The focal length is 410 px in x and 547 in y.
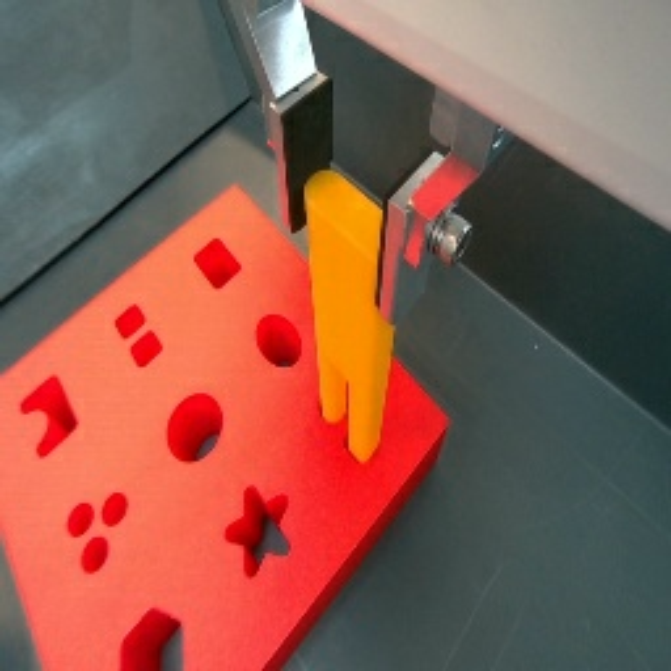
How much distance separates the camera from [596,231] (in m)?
0.269

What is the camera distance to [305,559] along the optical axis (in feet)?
0.741

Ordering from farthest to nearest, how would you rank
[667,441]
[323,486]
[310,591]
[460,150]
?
[667,441] > [323,486] > [310,591] > [460,150]

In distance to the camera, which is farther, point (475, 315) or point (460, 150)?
point (475, 315)

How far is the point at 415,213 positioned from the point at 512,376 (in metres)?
0.248

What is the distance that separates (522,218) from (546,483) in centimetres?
14.4

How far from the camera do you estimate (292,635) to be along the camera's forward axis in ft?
0.722

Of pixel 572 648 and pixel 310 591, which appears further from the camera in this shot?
pixel 572 648

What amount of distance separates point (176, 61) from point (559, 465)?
1.506 ft

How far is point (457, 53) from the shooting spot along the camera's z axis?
0.073 m

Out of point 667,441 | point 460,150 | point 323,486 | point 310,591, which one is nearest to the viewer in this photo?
point 460,150

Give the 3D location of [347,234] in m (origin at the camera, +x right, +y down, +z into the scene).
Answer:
(0.007, -0.026, 0.140)

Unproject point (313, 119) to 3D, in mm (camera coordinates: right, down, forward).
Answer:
(-5, -55, 137)

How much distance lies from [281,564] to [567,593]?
0.181 meters

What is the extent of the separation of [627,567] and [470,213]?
214 millimetres

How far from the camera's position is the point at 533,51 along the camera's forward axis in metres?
0.063

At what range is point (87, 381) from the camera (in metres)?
0.279

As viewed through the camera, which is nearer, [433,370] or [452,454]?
[452,454]

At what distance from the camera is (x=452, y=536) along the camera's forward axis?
274 mm

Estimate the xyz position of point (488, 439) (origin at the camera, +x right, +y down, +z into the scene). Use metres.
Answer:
(0.118, 0.057, 0.300)

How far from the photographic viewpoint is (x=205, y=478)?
24.7 cm

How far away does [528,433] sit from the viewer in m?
0.299

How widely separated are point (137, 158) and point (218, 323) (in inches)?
8.39
